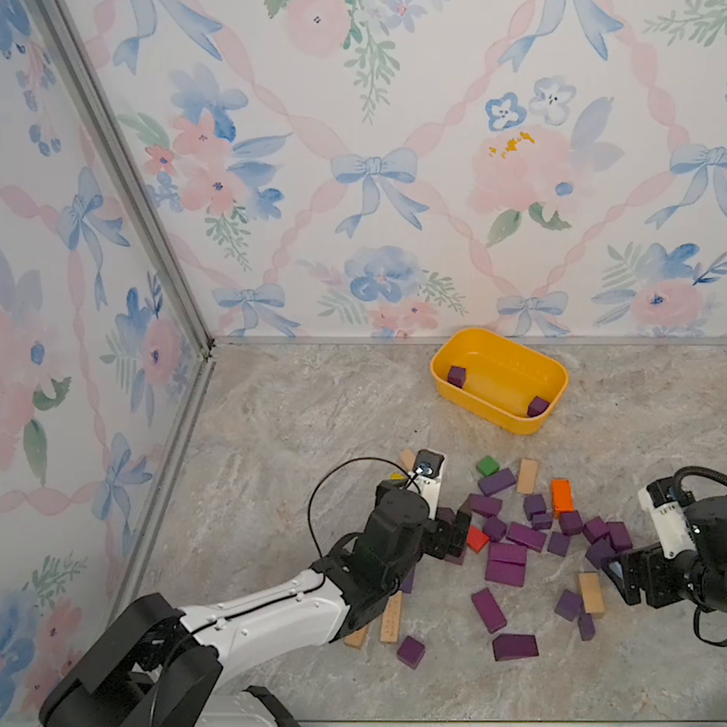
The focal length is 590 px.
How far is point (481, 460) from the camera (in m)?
1.051
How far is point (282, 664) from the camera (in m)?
0.833
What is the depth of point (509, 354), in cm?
115.0
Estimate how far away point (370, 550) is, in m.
0.660
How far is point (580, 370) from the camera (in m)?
1.191
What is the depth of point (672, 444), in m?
1.078
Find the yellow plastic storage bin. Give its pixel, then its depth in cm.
(504, 374), 116.6 cm
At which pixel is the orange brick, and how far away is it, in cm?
(562, 492), 99.5 cm
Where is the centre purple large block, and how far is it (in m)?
(504, 564), 0.921 m
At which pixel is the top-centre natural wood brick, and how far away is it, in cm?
(527, 476), 102.4 cm
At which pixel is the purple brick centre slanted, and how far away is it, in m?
(520, 535), 0.956 m
